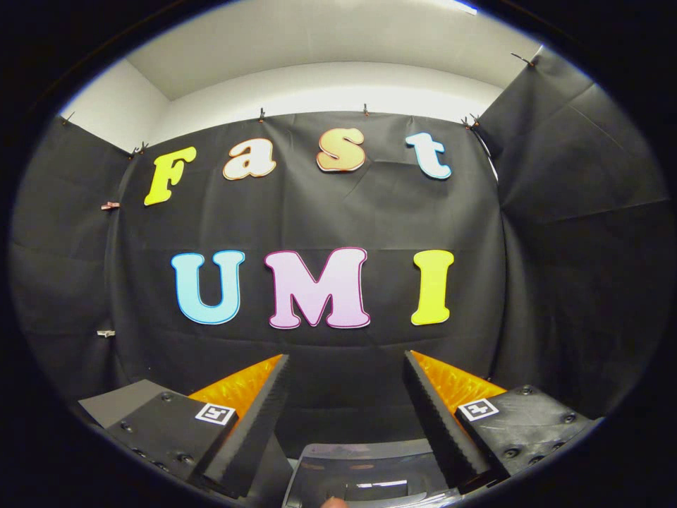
Pixel column 254, row 310 lies at a distance from the black cloth wall at column 326, row 211 of about 48.2 centimetres.
Measured from the camera, the black cloth wall at column 326, row 211 is 81.1 centimetres away.
Seen from the camera, pixel column 254, row 310 lies at a depth of 76.1 centimetres.
The depth of pixel column 166, row 158 is 82.0 centimetres.
From where the picture was taken, pixel column 513, row 315 is about 70.3 centimetres away.
Judging by eye, pixel column 378, row 335 is 75.2 centimetres from the camera.
Pixel column 308, row 100 and pixel column 166, row 158 are 78.1 centimetres apart.
